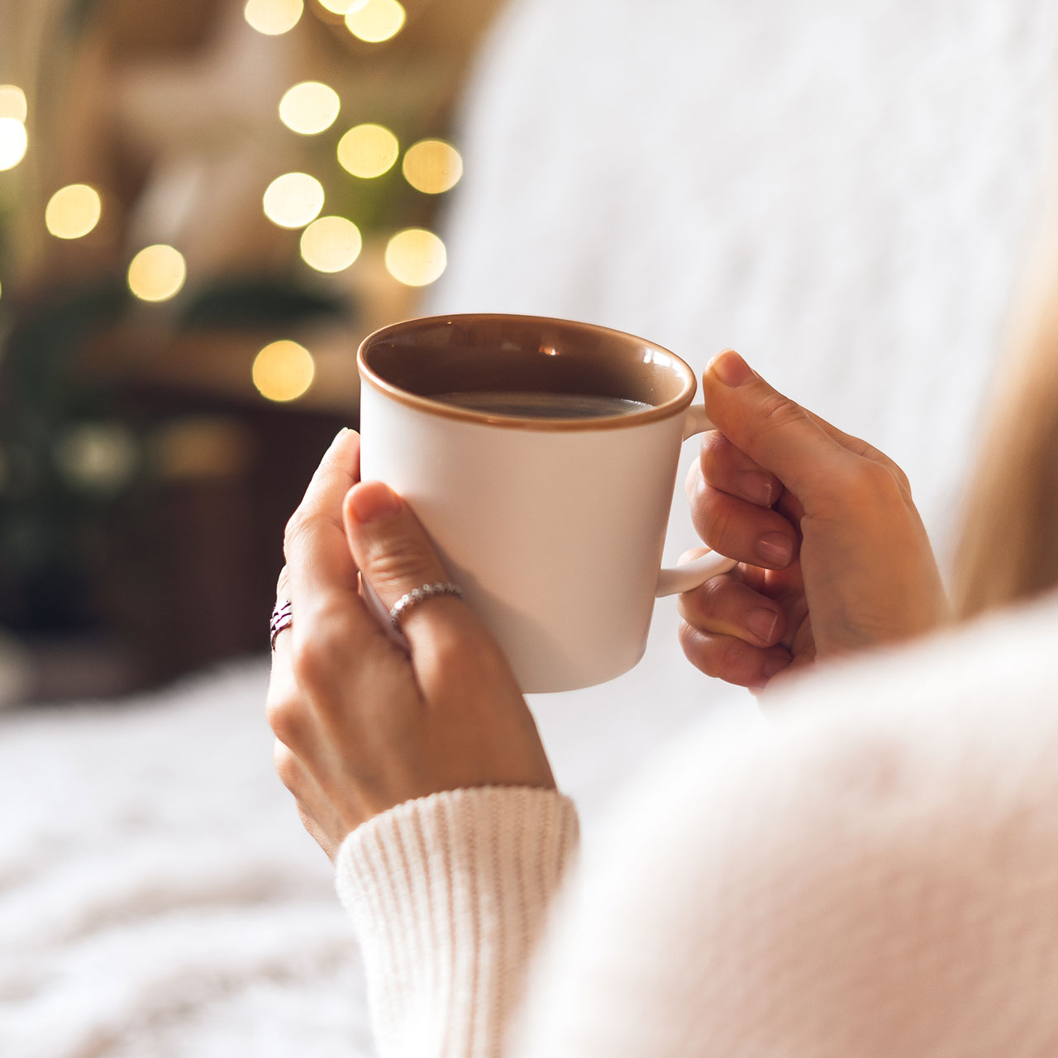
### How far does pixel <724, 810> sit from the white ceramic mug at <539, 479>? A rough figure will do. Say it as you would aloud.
five inches

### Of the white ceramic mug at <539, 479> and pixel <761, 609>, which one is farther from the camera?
pixel <761, 609>

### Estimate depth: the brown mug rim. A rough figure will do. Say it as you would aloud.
sixteen inches

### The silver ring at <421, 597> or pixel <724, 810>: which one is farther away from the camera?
the silver ring at <421, 597>

